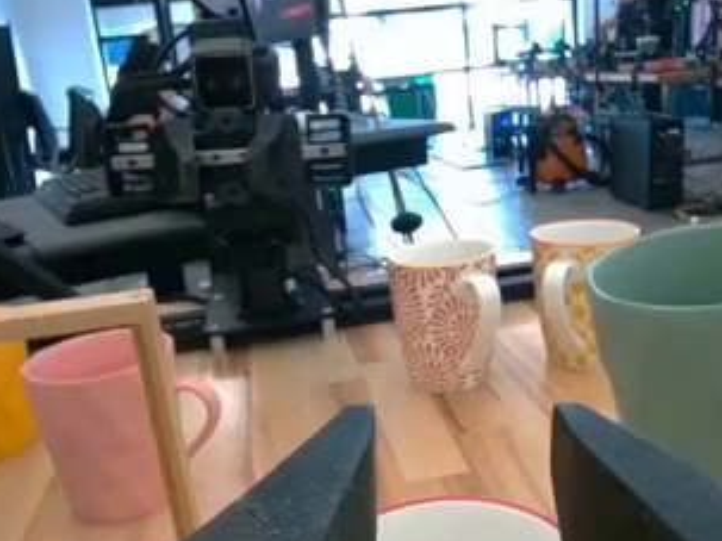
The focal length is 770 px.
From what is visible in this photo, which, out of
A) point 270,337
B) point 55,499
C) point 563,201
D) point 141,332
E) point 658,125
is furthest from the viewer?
point 563,201

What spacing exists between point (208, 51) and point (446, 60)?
4834 millimetres

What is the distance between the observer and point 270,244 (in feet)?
2.48

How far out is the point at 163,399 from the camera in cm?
31.8

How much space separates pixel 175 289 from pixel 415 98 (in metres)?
4.25

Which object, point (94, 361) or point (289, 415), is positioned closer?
point (94, 361)

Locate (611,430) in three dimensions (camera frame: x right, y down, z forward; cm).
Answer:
(3.1, 2.0, 9.4)

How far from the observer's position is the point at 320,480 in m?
0.08

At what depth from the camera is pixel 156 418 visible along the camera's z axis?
31.7cm

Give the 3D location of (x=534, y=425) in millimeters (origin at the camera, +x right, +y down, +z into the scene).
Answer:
(120, 106, 524)

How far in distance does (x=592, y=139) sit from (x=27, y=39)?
358.0 centimetres

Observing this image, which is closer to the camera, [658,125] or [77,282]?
[77,282]

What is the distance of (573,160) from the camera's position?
16.943 ft

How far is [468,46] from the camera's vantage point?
16.901 ft

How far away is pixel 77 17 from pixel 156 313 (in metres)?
5.03

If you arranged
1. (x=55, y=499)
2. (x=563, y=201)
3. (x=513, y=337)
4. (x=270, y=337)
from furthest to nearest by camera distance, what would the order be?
(x=563, y=201) → (x=270, y=337) → (x=513, y=337) → (x=55, y=499)

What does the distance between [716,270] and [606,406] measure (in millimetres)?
256

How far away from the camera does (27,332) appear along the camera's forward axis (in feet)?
1.03

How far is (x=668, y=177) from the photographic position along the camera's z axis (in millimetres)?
4520

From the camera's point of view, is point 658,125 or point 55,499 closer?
point 55,499

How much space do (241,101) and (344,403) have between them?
0.789 ft

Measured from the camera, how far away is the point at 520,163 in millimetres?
5320

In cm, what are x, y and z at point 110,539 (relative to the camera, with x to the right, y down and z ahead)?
(-14.4, 15.6, 45.0)
